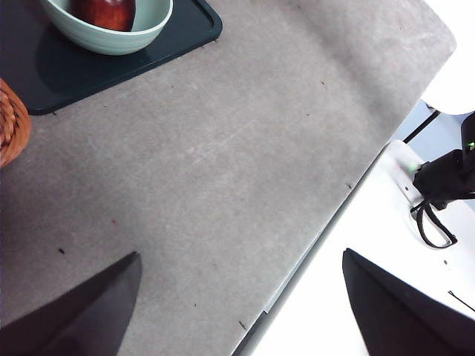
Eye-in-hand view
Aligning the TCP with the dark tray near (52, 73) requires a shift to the left.
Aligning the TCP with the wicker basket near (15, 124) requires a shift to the left.
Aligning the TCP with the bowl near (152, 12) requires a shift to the left.
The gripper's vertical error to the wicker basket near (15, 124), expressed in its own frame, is 2.7 centimeters up.
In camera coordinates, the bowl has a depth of 34.9 centimeters.
